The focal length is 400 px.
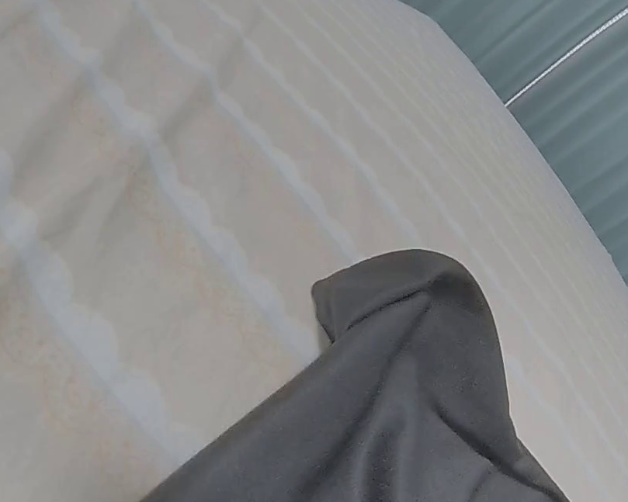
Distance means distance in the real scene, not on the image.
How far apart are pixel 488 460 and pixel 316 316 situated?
137mm

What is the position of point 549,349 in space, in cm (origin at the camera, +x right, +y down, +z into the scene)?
(24.1, 9.5, 35.8)

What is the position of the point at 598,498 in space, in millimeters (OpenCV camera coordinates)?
(260, 222, 264)

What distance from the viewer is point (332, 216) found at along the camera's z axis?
10.39 inches

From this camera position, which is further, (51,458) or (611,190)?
(611,190)

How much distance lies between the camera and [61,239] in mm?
153

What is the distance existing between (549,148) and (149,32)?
142.0 cm

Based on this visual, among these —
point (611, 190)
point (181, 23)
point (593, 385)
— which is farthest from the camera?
point (611, 190)

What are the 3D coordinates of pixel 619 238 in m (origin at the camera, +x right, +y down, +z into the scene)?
(1.106, -0.094, 1.233)

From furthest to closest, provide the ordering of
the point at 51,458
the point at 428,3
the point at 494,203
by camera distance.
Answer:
the point at 428,3
the point at 494,203
the point at 51,458

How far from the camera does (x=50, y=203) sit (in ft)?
0.518

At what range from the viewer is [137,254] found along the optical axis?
17.0cm

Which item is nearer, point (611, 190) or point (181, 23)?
point (181, 23)

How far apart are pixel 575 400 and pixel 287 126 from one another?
373mm

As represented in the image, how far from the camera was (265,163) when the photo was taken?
9.98 inches

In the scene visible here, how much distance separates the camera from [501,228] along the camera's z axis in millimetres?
453

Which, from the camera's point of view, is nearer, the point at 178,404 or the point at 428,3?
the point at 178,404

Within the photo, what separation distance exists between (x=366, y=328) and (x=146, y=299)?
101mm

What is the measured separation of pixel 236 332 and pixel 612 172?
1.512 meters

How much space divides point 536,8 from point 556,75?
0.252m

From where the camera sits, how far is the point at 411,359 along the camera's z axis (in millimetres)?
203

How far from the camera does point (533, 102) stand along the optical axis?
4.230 feet

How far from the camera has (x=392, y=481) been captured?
157 mm
